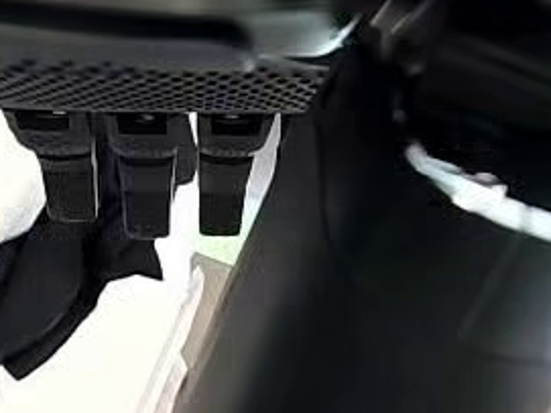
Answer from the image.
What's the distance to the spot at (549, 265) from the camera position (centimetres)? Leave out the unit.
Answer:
5.5
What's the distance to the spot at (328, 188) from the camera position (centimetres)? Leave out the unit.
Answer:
5.7
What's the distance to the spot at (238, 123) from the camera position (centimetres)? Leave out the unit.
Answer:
13.1
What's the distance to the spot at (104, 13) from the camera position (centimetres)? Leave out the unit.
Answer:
5.6
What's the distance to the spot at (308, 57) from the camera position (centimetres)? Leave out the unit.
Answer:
7.5
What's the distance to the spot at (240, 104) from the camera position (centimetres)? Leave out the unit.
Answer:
9.2
